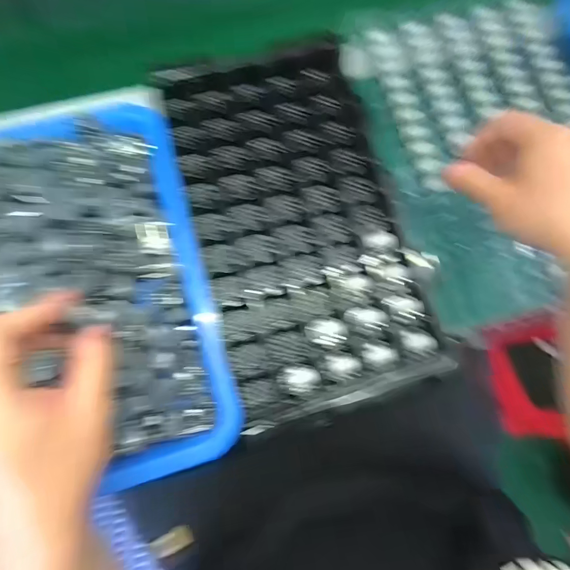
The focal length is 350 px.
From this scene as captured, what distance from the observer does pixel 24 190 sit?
0.945ft

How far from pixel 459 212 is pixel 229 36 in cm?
69.0

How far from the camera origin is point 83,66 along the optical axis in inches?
25.55

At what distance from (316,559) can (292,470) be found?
0.088 meters

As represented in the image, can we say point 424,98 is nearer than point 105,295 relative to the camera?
No

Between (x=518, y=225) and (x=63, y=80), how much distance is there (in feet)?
2.450

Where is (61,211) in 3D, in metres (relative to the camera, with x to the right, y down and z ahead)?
(-0.183, -0.060, 0.289)

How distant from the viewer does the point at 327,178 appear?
349 mm

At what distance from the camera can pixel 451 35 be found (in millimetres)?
388

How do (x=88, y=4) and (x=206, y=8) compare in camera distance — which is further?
(x=206, y=8)

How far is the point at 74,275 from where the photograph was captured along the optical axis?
0.287 meters

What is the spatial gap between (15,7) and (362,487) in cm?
84.8

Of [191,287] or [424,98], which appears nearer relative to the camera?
[191,287]

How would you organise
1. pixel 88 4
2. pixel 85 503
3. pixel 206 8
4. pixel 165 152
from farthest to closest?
pixel 206 8 > pixel 88 4 > pixel 165 152 > pixel 85 503

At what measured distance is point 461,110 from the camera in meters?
0.372

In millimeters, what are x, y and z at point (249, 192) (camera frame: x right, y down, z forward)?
(-35, -90, 343)

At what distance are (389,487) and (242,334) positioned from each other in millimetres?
252

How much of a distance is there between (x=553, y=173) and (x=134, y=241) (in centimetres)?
33.5

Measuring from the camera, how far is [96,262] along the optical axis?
295 mm

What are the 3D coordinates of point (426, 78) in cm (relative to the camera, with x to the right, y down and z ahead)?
(15.0, -21.8, 37.3)

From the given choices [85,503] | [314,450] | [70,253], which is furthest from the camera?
[314,450]

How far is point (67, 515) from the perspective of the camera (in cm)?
20.9

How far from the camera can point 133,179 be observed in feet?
1.040
